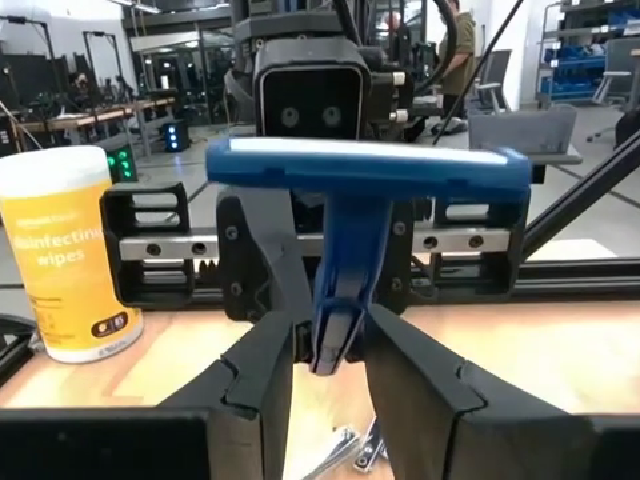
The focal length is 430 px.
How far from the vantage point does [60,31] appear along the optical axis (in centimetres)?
461.1

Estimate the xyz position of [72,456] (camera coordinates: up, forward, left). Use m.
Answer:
(-0.018, 0.035, 0.021)

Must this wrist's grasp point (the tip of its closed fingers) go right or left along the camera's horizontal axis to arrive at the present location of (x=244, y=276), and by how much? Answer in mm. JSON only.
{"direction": "left", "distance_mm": 33}

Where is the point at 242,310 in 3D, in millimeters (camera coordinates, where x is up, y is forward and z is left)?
(-30, 182, 33)

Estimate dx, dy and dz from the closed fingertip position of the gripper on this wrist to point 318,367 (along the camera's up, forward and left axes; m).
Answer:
(-0.016, 0.011, 0.002)

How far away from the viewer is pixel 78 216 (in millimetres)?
391

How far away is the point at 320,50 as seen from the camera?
0.187m

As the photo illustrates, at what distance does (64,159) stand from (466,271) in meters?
0.374

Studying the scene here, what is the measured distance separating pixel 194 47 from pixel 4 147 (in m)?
2.470

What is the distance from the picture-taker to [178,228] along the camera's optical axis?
0.194 m

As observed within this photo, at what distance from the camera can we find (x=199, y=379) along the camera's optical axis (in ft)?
0.215

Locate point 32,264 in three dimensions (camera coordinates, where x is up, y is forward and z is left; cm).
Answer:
(-2.4, 39.3, 27.7)

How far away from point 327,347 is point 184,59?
18.976 ft

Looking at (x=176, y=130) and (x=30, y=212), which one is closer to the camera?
(x=30, y=212)

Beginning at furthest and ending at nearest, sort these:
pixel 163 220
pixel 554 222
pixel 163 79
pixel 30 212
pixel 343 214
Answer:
pixel 163 79
pixel 554 222
pixel 30 212
pixel 163 220
pixel 343 214

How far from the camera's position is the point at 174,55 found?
5.117m

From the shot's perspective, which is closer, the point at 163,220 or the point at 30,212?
the point at 163,220

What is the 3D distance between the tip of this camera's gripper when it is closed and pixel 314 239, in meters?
0.079

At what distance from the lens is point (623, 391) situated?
0.375 m

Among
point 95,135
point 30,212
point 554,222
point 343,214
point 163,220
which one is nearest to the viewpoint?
point 343,214

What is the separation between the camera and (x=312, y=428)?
1.137 feet

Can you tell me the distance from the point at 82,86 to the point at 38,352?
16.685 feet

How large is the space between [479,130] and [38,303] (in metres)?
0.855

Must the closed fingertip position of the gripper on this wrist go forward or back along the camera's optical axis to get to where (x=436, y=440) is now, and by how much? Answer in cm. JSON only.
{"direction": "back", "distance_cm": 4.3}

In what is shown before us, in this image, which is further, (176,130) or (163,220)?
(176,130)

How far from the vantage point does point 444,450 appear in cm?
6.4

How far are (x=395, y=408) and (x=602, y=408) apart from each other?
35.8 centimetres
